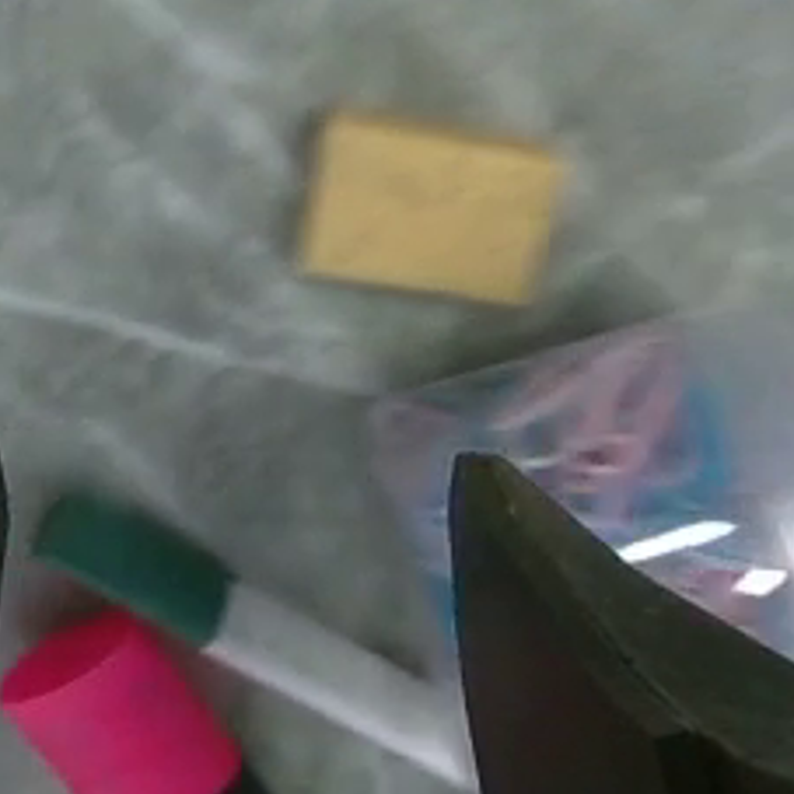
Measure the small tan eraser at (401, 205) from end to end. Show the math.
Actual span ≈ 3.3 cm
Endpoints: (313, 190), (550, 232)
Apparent span = √((550 - 313)² + (232 - 190)²) = 241 px
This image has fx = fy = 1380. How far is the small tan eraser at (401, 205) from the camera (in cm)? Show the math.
Depth = focal length × actual span / apparent span = 1380 × 3.3 / 241 = 18.9 cm
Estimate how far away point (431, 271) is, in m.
0.190
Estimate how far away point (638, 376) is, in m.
0.197
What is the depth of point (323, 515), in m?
0.218
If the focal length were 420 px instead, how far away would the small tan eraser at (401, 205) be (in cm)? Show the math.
Depth = focal length × actual span / apparent span = 420 × 3.3 / 241 = 5.8 cm
